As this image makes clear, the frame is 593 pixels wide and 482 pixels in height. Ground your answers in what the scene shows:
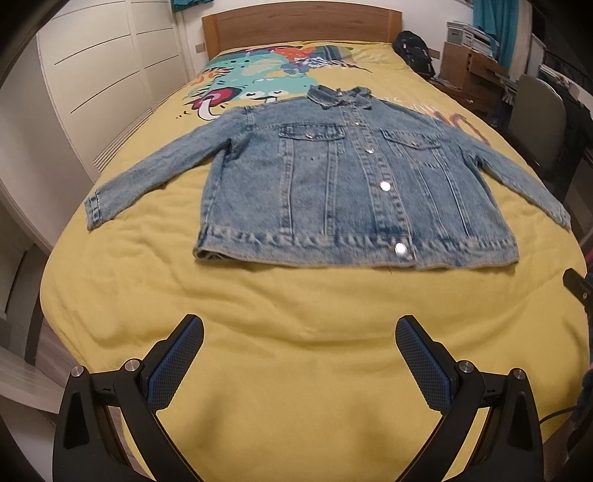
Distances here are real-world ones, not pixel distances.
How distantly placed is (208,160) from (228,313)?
0.980 ft

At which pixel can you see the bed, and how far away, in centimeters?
(259, 370), 19.9 centimeters

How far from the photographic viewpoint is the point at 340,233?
0.925 feet

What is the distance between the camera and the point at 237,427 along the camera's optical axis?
6.37 inches

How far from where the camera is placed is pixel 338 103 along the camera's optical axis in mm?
494

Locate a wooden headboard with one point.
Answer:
[300, 26]

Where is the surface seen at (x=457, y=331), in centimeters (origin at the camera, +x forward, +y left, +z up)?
(21.2, -19.1, -9.7)

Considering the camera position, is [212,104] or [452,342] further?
[212,104]

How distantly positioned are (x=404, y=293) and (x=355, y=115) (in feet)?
1.409

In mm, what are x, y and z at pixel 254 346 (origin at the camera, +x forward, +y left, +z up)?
(224, 46, -101)

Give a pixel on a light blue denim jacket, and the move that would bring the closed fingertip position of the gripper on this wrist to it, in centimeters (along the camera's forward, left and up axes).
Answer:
(344, 178), offset (20.2, -7.2, 14.5)

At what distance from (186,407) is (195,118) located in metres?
0.696

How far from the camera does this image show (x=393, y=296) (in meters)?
0.240

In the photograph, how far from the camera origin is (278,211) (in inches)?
12.18

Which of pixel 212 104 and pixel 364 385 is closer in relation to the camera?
pixel 364 385

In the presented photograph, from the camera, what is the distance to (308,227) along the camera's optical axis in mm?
290

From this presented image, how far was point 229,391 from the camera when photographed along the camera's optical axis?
0.186 metres

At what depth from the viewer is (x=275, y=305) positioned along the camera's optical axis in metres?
0.245

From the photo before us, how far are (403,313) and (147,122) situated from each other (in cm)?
101.9
